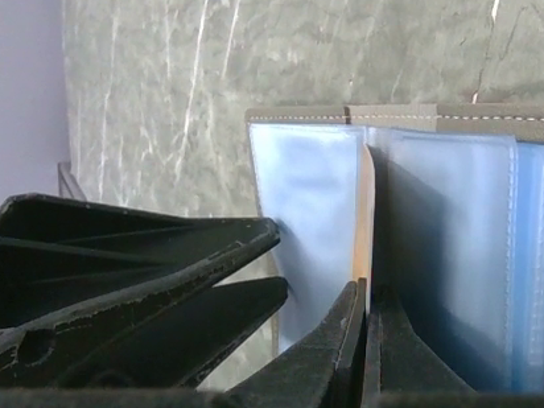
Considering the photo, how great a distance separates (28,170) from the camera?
0.647 m

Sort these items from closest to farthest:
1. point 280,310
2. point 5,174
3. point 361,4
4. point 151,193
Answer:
point 361,4, point 280,310, point 151,193, point 5,174

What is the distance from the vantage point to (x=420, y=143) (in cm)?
13.4

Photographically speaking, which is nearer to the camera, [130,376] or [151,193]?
[130,376]

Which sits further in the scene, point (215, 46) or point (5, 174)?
point (5, 174)

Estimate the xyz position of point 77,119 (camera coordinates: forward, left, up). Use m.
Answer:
(0.556, 0.167, 0.074)

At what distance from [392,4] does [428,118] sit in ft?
0.109

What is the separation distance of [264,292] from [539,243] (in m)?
0.122

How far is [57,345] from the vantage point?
0.156 meters

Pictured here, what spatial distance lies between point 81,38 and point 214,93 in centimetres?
27.5

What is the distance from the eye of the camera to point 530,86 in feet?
0.364

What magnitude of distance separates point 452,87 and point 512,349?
0.205 ft

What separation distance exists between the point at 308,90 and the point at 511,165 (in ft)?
0.323

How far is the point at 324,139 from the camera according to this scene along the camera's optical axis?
0.549 ft

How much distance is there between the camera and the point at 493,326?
112 mm

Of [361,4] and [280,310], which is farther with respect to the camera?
[280,310]

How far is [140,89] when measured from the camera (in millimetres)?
366

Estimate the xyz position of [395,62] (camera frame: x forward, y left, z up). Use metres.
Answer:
(0.149, -0.033, 0.037)

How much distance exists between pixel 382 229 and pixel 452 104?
0.128 ft

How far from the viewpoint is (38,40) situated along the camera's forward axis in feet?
1.947

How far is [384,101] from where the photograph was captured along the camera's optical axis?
0.155 m

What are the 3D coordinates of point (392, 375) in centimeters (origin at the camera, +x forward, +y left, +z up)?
(8.2, -1.8, -2.5)

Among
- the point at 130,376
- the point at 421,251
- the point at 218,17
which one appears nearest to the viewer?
the point at 421,251
